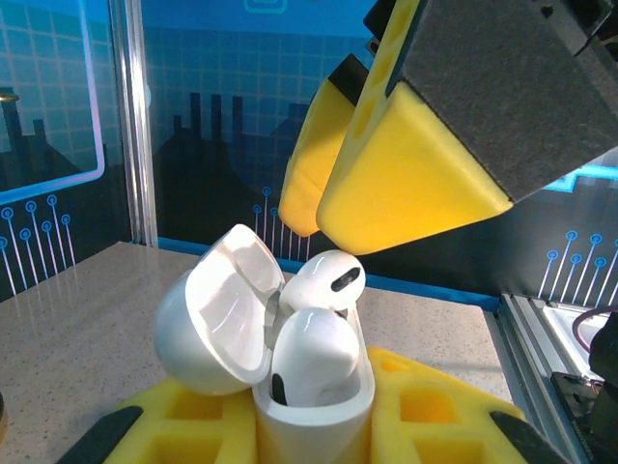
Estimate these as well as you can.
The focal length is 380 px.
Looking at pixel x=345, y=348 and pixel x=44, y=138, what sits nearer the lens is pixel x=345, y=348.
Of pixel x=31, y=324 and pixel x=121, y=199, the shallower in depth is pixel x=31, y=324.
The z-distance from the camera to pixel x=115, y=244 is 29.7 inches.
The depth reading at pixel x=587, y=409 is 16.5 inches.
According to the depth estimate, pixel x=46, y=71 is 22.1 inches from the camera.
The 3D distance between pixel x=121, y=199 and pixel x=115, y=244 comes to 3.6 inches.
